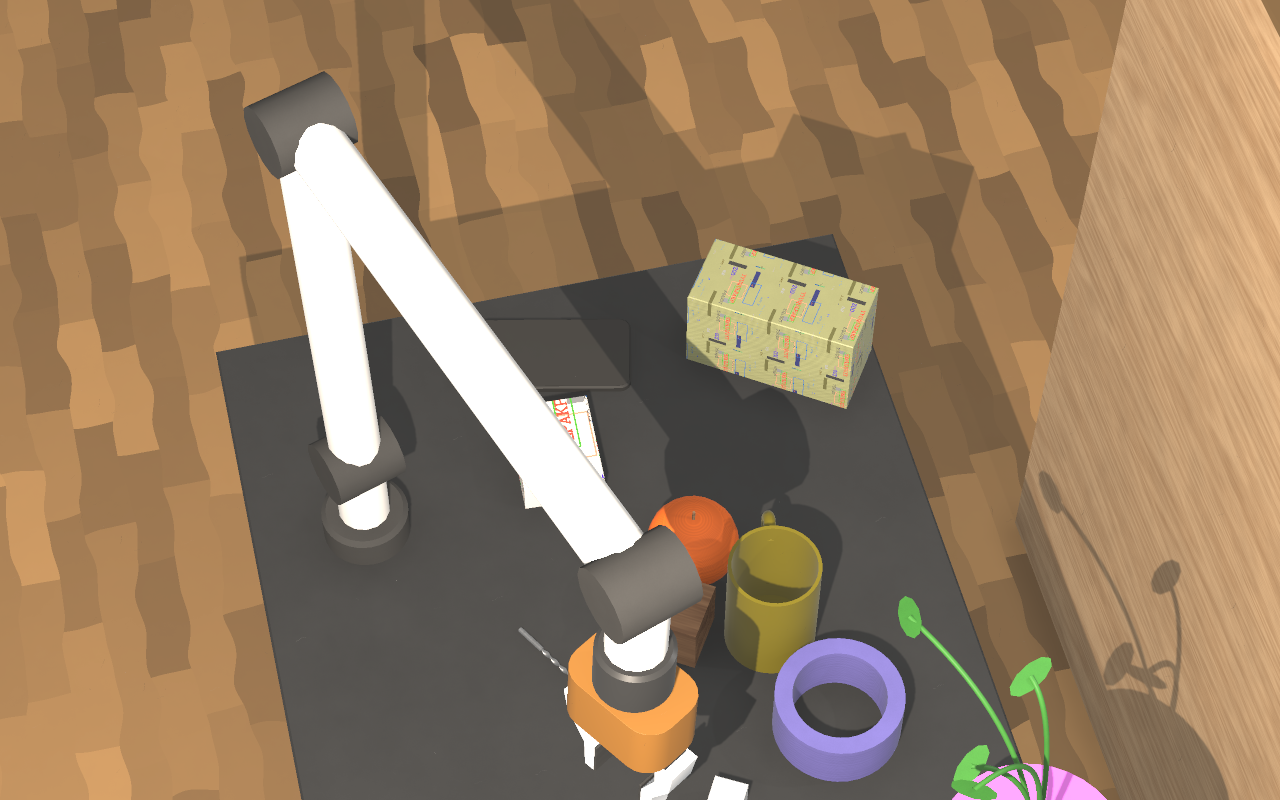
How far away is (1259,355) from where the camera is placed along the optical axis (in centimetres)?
222.3

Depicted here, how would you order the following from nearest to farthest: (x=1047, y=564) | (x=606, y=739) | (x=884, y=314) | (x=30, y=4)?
(x=606, y=739)
(x=1047, y=564)
(x=884, y=314)
(x=30, y=4)

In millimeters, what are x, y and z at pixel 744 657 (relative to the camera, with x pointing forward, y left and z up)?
(2253, -85, -210)

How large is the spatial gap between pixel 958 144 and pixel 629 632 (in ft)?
5.698

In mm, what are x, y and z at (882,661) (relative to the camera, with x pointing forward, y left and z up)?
(2212, -194, -210)

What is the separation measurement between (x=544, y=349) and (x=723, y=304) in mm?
177

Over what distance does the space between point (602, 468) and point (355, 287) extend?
36.0cm

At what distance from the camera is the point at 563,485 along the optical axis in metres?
1.775

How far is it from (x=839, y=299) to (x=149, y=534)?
39.97 inches

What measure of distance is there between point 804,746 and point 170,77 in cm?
159.3

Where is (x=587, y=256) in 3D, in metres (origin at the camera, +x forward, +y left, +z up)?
(3.270, 0.062, 0.170)

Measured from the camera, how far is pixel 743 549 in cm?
222.1

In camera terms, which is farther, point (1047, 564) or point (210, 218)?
point (210, 218)

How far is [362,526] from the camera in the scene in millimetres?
2293

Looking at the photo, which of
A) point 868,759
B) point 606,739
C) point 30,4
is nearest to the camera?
point 606,739

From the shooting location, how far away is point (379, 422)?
223.4 centimetres

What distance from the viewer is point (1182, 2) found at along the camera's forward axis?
7.345 ft

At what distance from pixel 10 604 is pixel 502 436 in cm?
135.0

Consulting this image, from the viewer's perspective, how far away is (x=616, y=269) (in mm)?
3259

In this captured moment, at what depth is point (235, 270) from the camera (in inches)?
128.23

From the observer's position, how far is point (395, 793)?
219.7 cm

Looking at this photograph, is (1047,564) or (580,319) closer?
(580,319)
